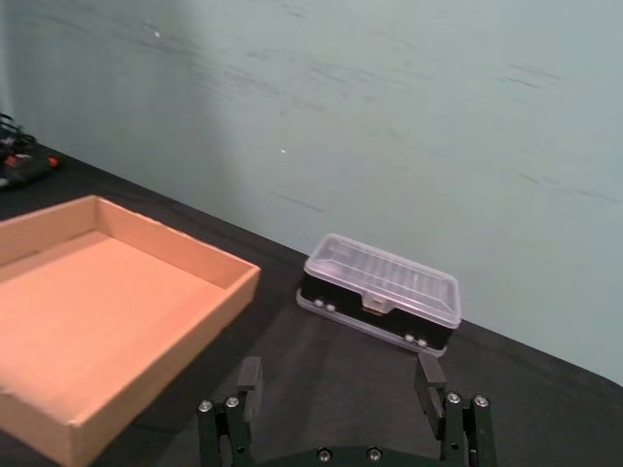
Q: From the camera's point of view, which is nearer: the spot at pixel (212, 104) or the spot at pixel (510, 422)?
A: the spot at pixel (510, 422)
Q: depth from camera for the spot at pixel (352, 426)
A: 27.8 cm
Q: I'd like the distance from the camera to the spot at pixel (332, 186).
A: 72.2 cm
